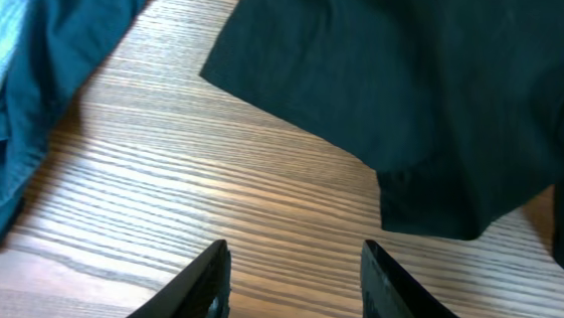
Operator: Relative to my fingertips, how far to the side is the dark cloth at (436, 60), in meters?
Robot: Right: 0.102 meters
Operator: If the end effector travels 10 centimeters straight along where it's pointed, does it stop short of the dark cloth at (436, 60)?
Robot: Yes
